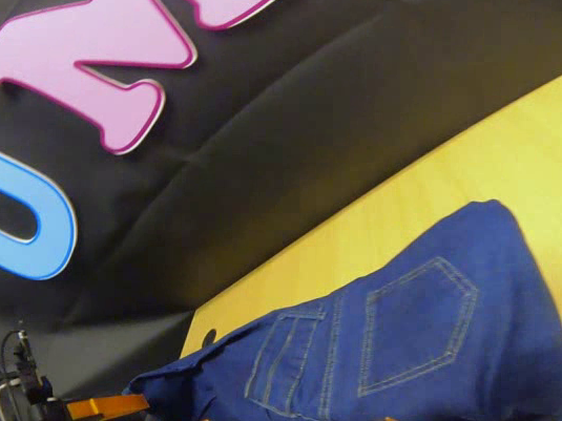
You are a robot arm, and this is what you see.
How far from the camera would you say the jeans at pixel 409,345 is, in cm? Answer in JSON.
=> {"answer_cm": 24.9}
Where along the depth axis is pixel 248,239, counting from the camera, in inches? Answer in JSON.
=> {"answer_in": 22.0}
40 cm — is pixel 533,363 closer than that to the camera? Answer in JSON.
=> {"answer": true}
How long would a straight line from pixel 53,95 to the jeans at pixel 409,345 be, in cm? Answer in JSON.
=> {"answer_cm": 52.3}
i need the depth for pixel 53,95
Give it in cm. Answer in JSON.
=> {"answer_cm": 34.7}
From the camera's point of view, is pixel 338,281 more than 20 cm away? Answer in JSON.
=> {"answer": true}
